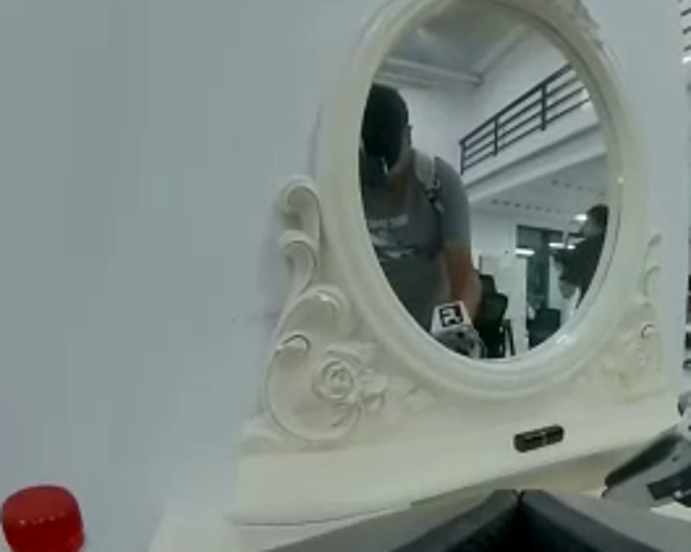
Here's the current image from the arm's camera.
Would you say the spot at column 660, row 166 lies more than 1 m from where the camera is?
no

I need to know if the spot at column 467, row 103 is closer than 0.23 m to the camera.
no

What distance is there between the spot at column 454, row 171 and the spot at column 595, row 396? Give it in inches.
Just about 17.2 in.

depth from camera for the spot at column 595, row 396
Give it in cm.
About 54.3 cm.

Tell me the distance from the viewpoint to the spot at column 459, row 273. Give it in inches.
About 21.8 in.

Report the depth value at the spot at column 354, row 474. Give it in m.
I'd estimate 0.434 m.

